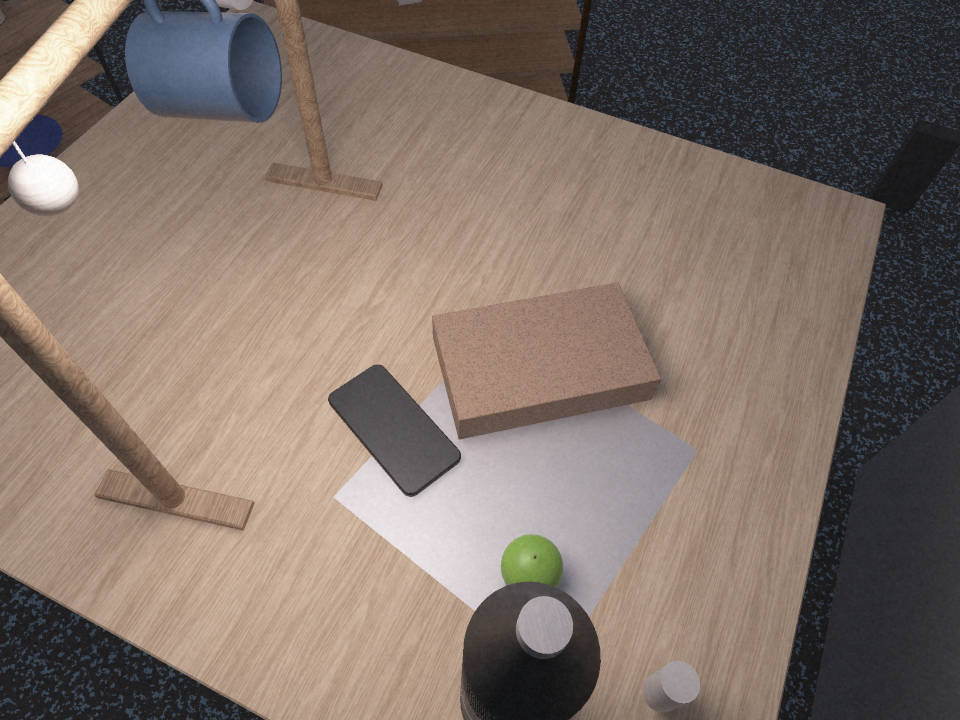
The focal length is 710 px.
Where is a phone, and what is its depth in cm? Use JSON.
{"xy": [394, 430], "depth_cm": 78.0}
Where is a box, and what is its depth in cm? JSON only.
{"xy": [542, 359], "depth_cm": 78.9}
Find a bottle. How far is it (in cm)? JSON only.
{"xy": [528, 656], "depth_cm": 39.4}
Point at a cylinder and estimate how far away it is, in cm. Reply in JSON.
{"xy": [671, 687], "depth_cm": 59.3}
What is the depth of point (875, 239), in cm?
96.8
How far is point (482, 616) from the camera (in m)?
0.45
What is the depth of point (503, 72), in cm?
198.7
